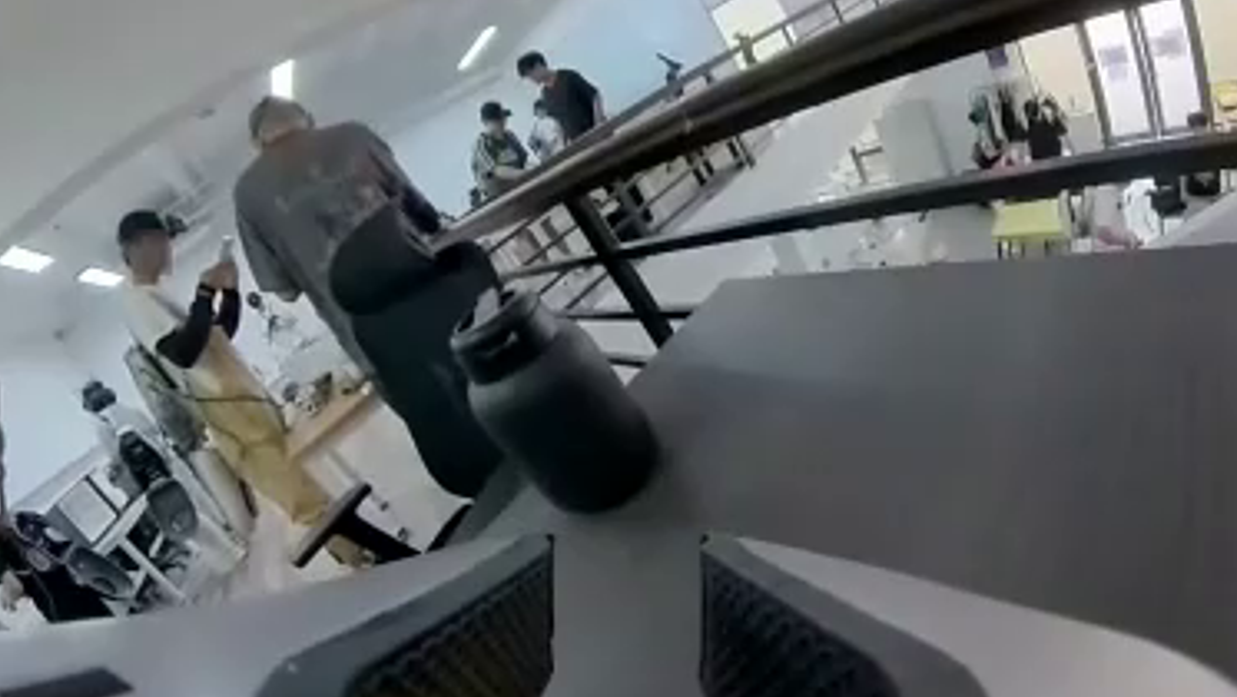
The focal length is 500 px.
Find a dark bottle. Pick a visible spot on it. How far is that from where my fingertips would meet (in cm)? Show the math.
Where the fingertips would meet: pixel (592, 541), depth: about 10.7 cm
Dark bottle: pixel (555, 413), depth: about 42.7 cm
Ahead = object depth - fingertip depth = 42.7 - 10.7 = 32.0 cm
Right of the fingertips: about -5.2 cm
Down from the fingertips: about 4.1 cm
Straight-line distance = sqrt(ahead^2 + right^2 + down^2) = sqrt(32.0^2 + (-5.2)^2 + 4.1^2) = 32.7 cm
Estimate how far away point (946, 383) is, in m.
0.338
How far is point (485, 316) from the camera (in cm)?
41.9
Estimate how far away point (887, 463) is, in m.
0.319
